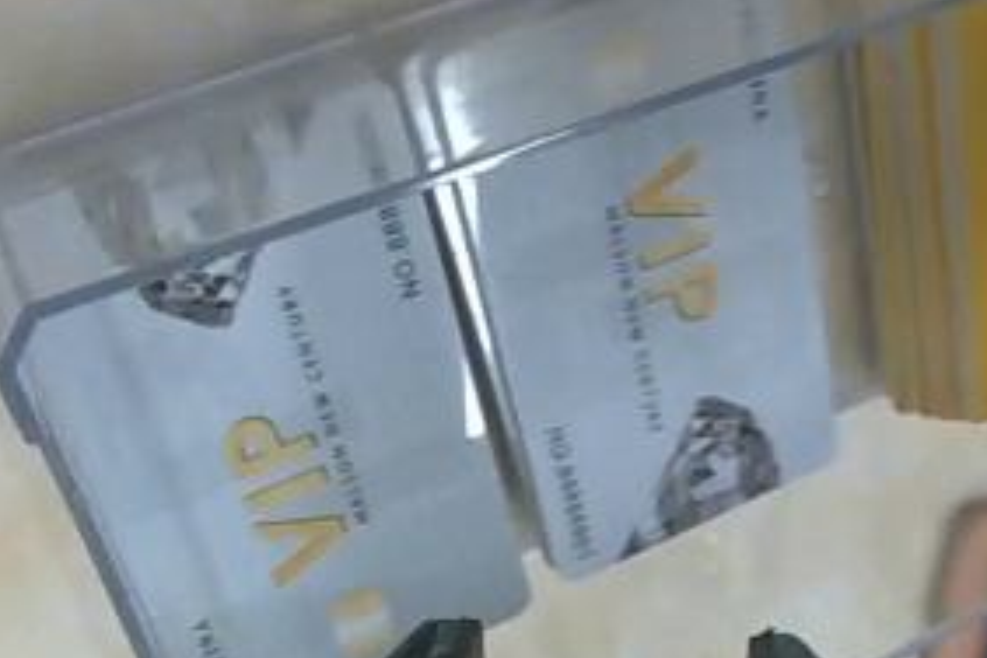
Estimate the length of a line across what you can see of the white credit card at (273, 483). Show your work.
Actual span ≈ 5.5 cm
Edges: (96, 545), (477, 413)
Span in pixels = √((477 − 96)² + (545 − 413)²) = 403 px
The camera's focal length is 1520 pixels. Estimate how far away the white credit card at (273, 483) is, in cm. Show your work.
Depth = focal length × actual span / span in pixels = 1520 × 5.5 / 403 = 20.7 cm
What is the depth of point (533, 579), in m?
0.259
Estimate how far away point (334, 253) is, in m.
0.199
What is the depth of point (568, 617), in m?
0.266
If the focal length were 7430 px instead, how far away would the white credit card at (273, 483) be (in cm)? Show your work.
Depth = focal length × actual span / span in pixels = 7430 × 5.5 / 403 = 101.4 cm
